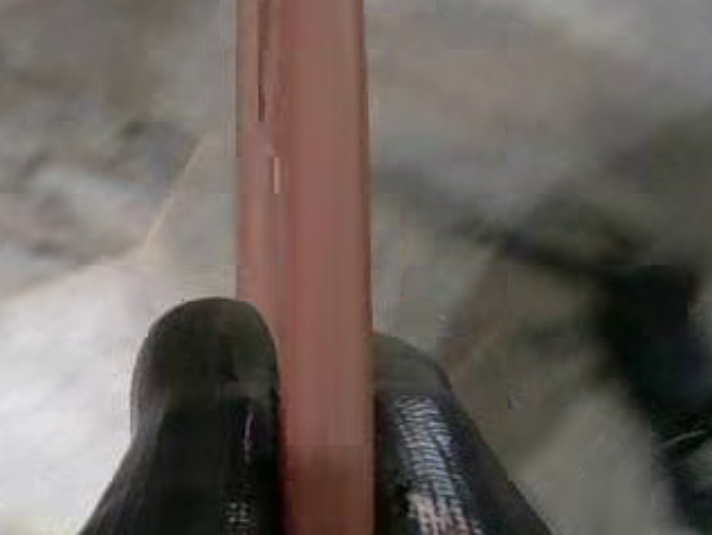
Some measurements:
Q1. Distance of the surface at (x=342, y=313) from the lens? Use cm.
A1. 6.8

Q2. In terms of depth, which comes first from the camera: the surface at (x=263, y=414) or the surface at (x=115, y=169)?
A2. surface at (x=263, y=414)

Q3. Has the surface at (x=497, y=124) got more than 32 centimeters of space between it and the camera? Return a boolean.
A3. true

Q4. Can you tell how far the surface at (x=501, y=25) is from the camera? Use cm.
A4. 66.8

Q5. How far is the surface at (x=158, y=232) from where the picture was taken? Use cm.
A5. 62.3

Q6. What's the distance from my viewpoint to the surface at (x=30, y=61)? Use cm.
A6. 61.5

